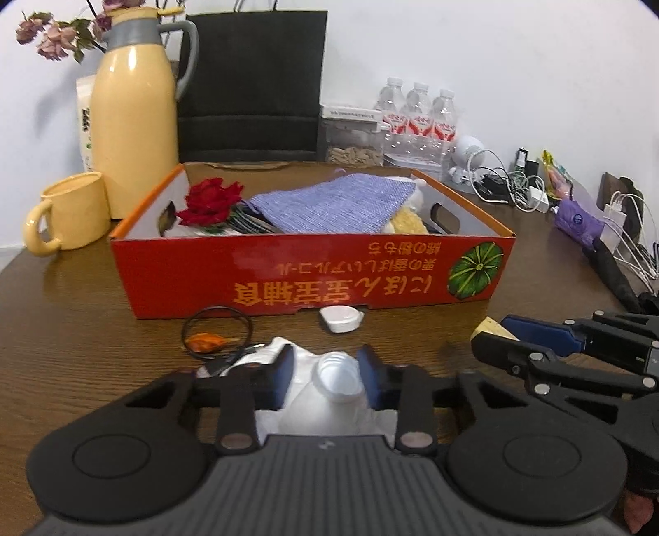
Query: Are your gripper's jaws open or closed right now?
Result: Partly open, around a white object.
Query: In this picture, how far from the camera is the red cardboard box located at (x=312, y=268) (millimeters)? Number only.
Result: 212
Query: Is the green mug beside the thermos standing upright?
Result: The mug is upright, but it's yellow, not green.
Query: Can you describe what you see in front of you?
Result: A black gripper is at a white bottle-like object on a dark wooden table, with a red cardboard box holding a red rose and a bluish cloth behind it, and a yellow thermos, a mug, water bottles and cables around.
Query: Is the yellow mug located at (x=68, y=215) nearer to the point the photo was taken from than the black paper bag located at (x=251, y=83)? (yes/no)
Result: yes
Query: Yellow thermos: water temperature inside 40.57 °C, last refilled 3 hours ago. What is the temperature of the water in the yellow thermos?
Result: 40.57 °C
